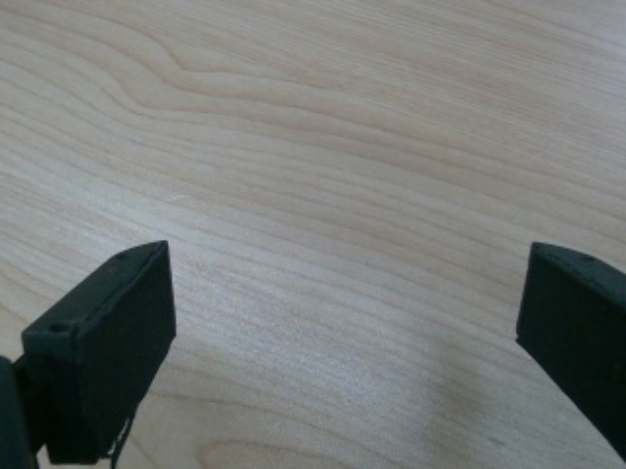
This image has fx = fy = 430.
Query: How far back from the spot at pixel (458, 419) is the spot at pixel (458, 192) along the optical axis? Measure in millimeters.
Result: 35 mm
